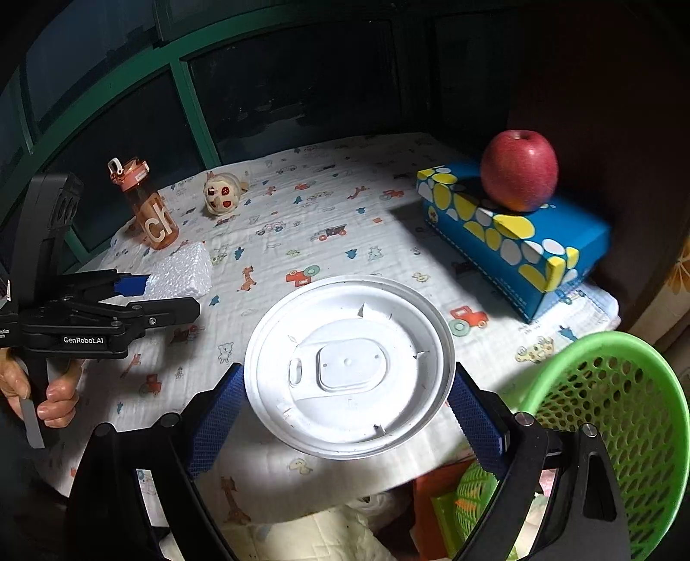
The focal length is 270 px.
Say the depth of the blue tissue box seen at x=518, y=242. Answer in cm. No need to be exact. Its depth is about 20 centimeters.
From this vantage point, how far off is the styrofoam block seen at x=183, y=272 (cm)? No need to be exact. Roughly 17 centimeters from the viewpoint.
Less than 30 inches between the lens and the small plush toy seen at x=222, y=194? Yes
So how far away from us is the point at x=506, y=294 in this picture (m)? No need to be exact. Looks like 0.25 meters.
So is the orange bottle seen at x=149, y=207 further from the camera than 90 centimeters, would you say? No
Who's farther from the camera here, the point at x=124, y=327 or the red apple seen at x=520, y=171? The red apple seen at x=520, y=171 is further.
